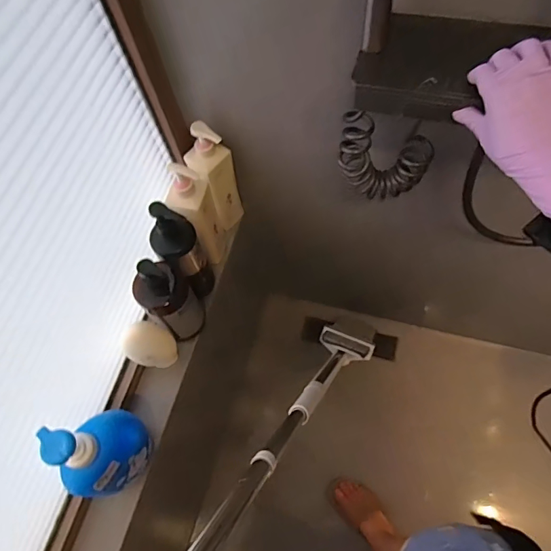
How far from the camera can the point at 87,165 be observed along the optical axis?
0.631 metres

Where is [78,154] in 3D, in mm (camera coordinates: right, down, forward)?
(-270, -166, 606)

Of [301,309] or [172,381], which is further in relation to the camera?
[301,309]

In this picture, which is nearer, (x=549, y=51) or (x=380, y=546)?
(x=549, y=51)

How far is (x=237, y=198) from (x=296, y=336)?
2.099 ft

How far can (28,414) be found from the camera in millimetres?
618

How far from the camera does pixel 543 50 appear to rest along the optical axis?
15.83 inches

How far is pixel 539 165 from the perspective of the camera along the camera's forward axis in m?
0.395

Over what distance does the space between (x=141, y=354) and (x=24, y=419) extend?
0.220m

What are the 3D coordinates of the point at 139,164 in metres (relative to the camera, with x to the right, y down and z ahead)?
(-0.235, -0.191, 0.763)

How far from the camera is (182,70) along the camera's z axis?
2.622 ft

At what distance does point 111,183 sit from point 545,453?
4.836ft

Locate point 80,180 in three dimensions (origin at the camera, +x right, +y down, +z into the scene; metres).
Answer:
(-0.274, -0.134, 0.622)

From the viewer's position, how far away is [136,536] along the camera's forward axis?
2.621 ft

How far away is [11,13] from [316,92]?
1.924ft

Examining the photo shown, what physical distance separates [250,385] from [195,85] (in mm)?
908

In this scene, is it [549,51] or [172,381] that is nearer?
[549,51]

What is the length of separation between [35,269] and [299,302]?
0.987 meters

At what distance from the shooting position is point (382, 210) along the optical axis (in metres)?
1.272

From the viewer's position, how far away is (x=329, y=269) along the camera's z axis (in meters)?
1.422

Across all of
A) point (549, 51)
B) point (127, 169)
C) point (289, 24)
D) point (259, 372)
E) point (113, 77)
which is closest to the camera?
point (549, 51)

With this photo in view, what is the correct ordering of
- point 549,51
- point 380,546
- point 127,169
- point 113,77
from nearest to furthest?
1. point 549,51
2. point 113,77
3. point 127,169
4. point 380,546

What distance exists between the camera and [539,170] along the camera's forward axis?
0.395 metres
